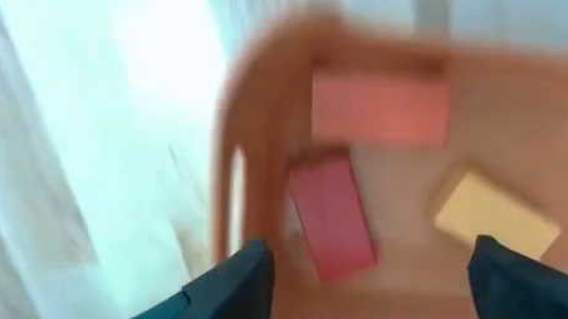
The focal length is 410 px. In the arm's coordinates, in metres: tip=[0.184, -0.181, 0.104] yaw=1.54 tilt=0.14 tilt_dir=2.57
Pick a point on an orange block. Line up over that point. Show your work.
Orange block: pixel (372, 108)
Going straight down, the gripper lands at: (341, 185)
Gap right in the picture ≈ 0.013 m
Gap up in the picture ≈ 0.036 m
Picture right, in the arm's axes = (cos(yaw), sin(yaw)) = (cos(1.54), sin(1.54)) = (0.031, 1.000)
Picture up, in the arm's axes = (-sin(yaw), cos(yaw)) = (-1.000, 0.031)
Move = gap right × picture right + gap up × picture up = 0.013 × (0.031, 1.000) + 0.036 × (-1.000, 0.031) = (-0.036, 0.014) m
Goal = tip + move = (0.184, -0.181) + (-0.036, 0.014) = (0.148, -0.167) m
Distance to move = √((-0.036)² + 0.014²) = 0.039 m
Lined up before the move (within 0.02 m)? 0.039 ≥ 0.02, so no
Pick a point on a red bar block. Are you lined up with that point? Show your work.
Red bar block: pixel (324, 192)
Going straight down, the gripper lands at: (341, 185)
Gap right in the picture ≈ -0.008 m
Gap up in the picture ≈ -0.003 m
Picture right, in the arm's axes = (cos(yaw), sin(yaw)) = (cos(1.54), sin(1.54)) = (0.031, 1.000)
Picture up, in the arm's axes = (-sin(yaw), cos(yaw)) = (-1.000, 0.031)
Move = gap right × picture right + gap up × picture up = -0.008 × (0.031, 1.000) + (-0.003) × (-1.000, 0.031) = (0.003, -0.008) m
Goal = tip + move = (0.184, -0.181) + (0.003, -0.008) = (0.187, -0.189) m
Distance to move = √(0.003² + (-0.008)²) = 0.009 m
Lined up (within 0.02 m)? 0.009 < 0.02, so yes
